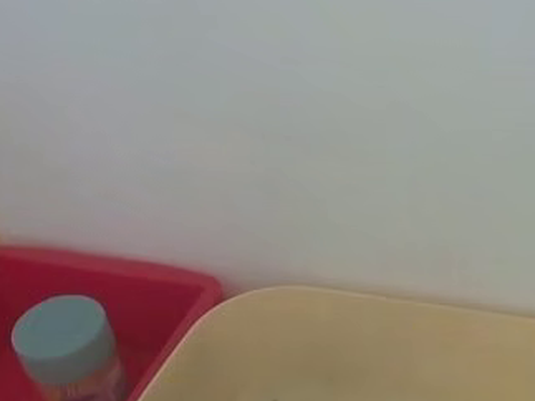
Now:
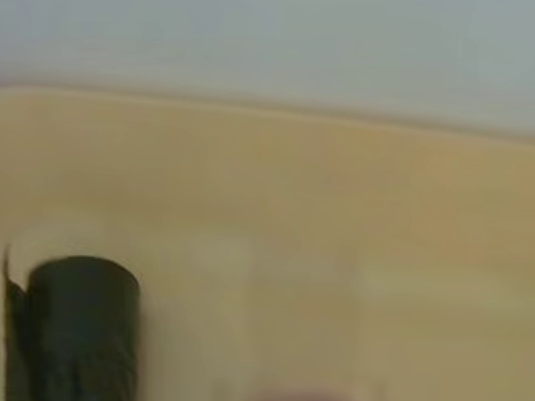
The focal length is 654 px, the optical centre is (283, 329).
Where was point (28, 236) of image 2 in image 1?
[269, 398]
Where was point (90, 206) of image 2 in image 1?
[322, 379]
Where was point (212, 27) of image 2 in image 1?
[450, 256]
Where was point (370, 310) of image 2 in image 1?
out of view
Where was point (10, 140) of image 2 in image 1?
[278, 324]
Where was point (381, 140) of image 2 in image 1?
out of view
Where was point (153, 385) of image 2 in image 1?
out of view
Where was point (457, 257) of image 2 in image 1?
out of view
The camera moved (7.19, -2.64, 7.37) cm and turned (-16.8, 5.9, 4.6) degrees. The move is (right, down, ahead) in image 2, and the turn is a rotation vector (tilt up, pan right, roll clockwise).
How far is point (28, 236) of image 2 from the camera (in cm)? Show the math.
Same point in image 1: (269, 398)
Lens distortion: small
Corrected for the turn = (269, 398) rotated by (16.8, -5.9, -4.6) degrees = (198, 208)
Parallax in x = 198 - 28 = 170 px
Pixels from centre = 198 - 283 = -85 px
Depth = (focal length · move right - pixels from centre · move ahead) / parallax = (654 · 7.19 - (-85) · 7.37) / 170 = (4702.26 - (-626.45)) / 170 = 5328.71 / 170 = 31.3 cm
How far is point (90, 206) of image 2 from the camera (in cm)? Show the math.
Same point in image 1: (322, 379)
Lens distortion: small
Corrected for the turn = (322, 379) rotated by (16.8, -5.9, -4.6) degrees = (250, 184)
Parallax in x = 250 - 90 = 160 px
Pixels from centre = 250 - 283 = -33 px
Depth = (focal length · move right - pixels from centre · move ahead) / parallax = (654 · 7.19 - (-33) · 7.37) / 160 = (4702.26 - (-243.21)) / 160 = 4945.47 / 160 = 30.9 cm
